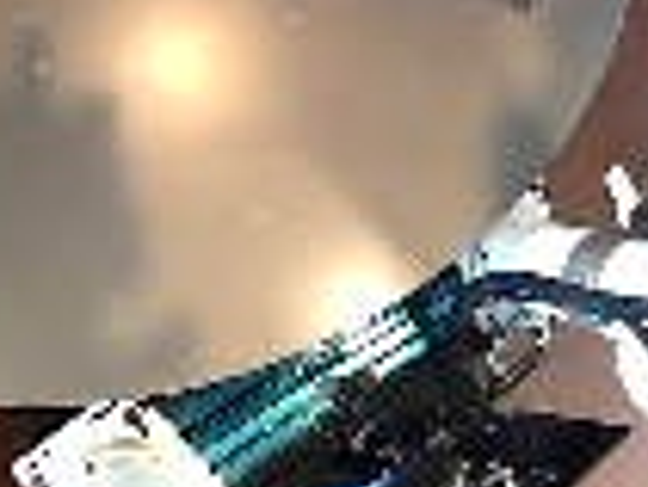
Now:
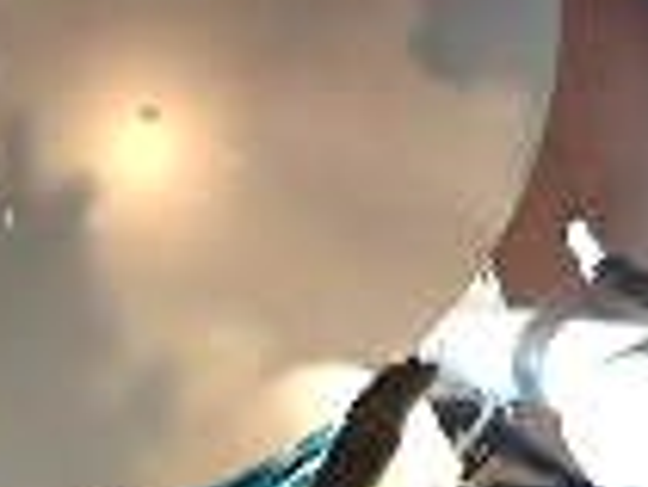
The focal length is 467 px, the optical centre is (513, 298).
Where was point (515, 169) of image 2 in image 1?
[579, 80]
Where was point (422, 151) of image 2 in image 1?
[484, 44]
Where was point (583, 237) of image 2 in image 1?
[623, 184]
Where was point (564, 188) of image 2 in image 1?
[612, 133]
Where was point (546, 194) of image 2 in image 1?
[595, 136]
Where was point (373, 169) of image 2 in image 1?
[431, 56]
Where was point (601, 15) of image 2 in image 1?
out of view
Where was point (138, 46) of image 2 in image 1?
out of view
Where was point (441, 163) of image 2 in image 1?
[501, 60]
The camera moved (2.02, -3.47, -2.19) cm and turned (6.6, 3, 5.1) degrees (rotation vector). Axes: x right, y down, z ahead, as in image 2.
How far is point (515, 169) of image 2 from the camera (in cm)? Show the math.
In image 1: (579, 80)
Lens distortion: too large to triangulate
Depth ~ 48.7 cm
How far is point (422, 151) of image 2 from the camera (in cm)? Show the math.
In image 1: (484, 44)
Lens distortion: too large to triangulate
Depth ~ 40.4 cm
